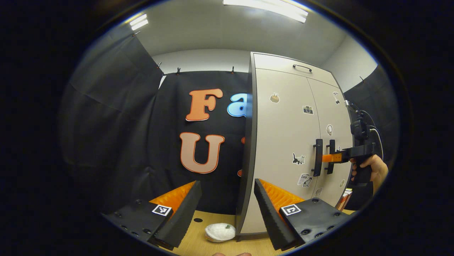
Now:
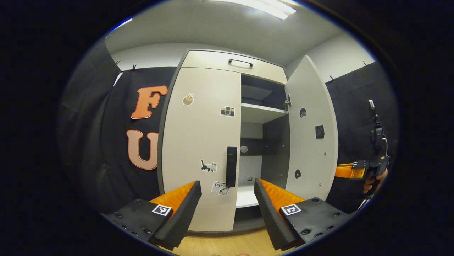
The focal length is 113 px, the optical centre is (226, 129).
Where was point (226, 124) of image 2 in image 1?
[308, 121]
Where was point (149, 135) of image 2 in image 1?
[208, 137]
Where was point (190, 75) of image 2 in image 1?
[269, 76]
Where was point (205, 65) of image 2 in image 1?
[276, 69]
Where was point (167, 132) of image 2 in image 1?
[260, 127]
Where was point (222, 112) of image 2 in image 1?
[304, 110]
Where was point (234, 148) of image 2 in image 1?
[321, 140]
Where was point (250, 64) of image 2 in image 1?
[309, 69]
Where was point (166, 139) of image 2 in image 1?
[260, 134]
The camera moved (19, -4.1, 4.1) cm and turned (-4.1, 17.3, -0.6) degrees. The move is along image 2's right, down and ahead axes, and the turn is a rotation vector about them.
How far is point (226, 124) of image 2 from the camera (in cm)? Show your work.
Same point in image 1: (308, 121)
Lens distortion: too large to triangulate
Depth by eye ≈ 36.6 cm
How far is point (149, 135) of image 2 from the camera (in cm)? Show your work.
Same point in image 1: (208, 137)
Lens distortion: too large to triangulate
Depth by eye ≈ 67.1 cm
